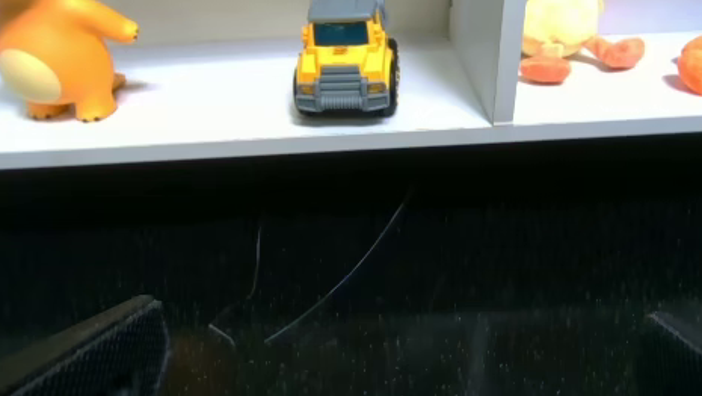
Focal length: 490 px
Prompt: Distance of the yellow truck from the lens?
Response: roughly 28.1 cm

